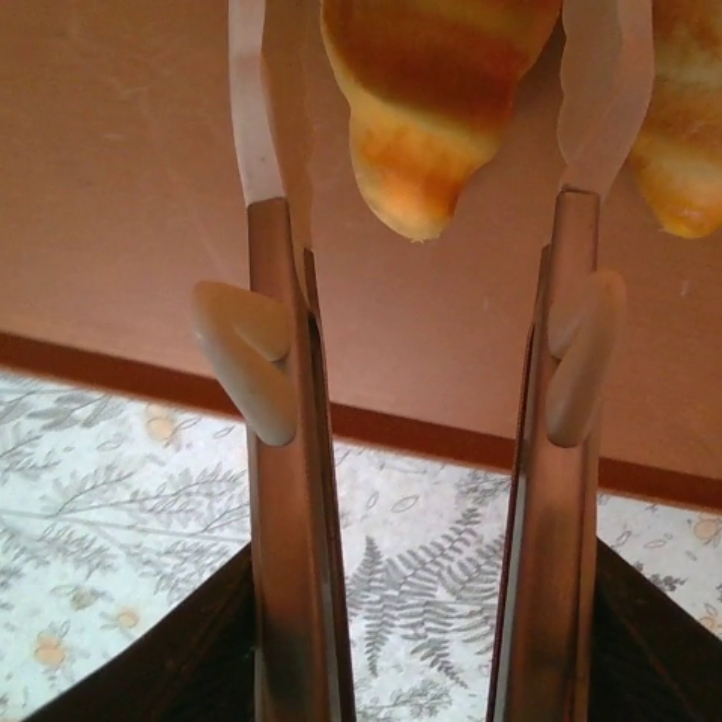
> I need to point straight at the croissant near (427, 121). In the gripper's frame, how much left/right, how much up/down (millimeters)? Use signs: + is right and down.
[3, -61]
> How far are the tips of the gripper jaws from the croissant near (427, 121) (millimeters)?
106
